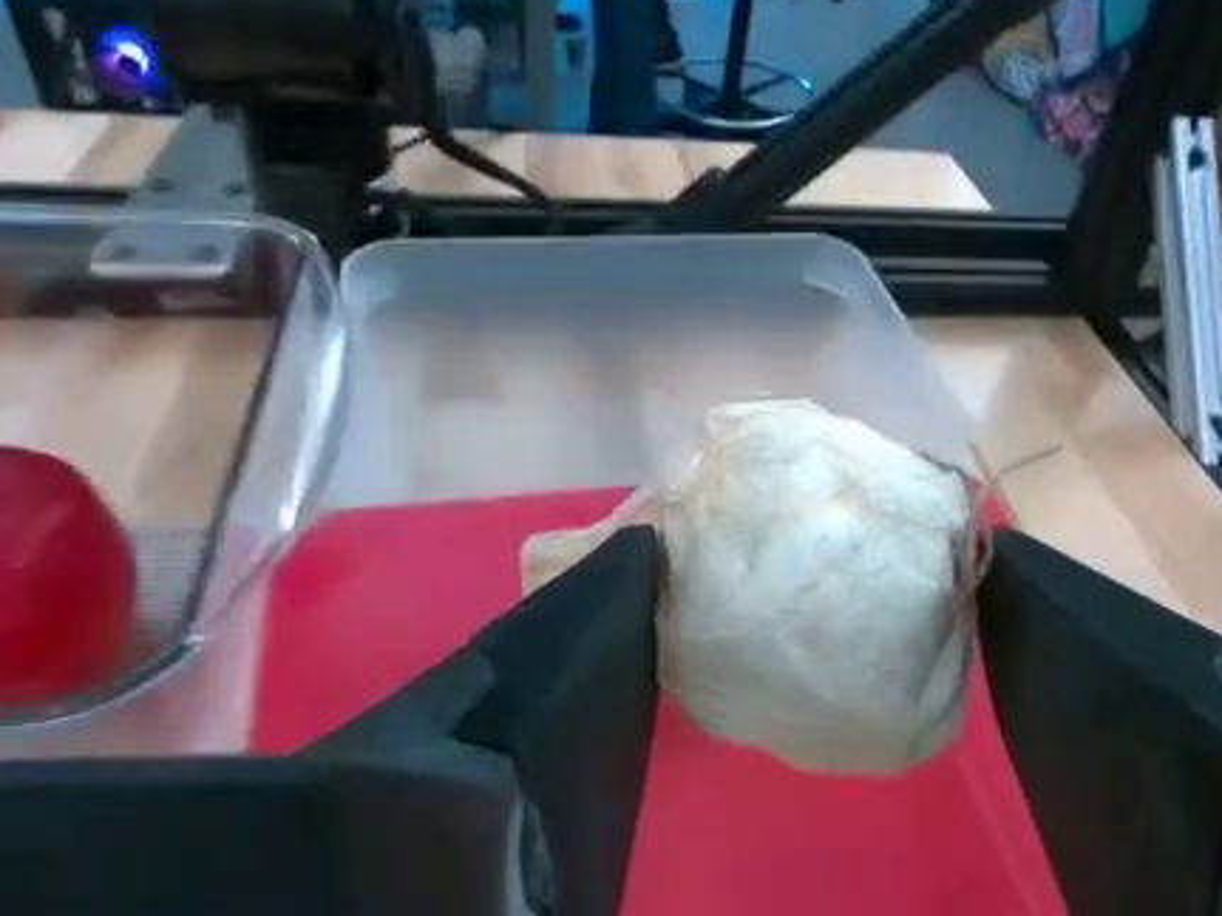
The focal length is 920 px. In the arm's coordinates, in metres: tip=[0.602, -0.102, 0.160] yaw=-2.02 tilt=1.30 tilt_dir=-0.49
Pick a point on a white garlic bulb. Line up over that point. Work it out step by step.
White garlic bulb: pixel (809, 616)
Going straight down, the gripper lands at: (819, 576)
Error right in the picture ≈ -0.002 m
Error up in the picture ≈ -0.011 m
Picture right, in the arm's axes = (cos(yaw), sin(yaw)) = (cos(-2.02), sin(-2.02)) = (-0.434, -0.901)
Picture up, in the arm's axes = (-sin(yaw), cos(yaw)) = (0.901, -0.434)
Move = error right · picture right + error up · picture up = -0.002 · (-0.434, -0.901) + (-0.011) · (0.901, -0.434) = (-0.009, 0.007) m
New position = tip + move = (0.602, -0.102) + (-0.009, 0.007) = (0.593, -0.095) m
Length of the move = √((-0.009)² + 0.007²) = 0.011 m
Lined up before the move (within 0.02 m)? 0.011 < 0.02, so yes
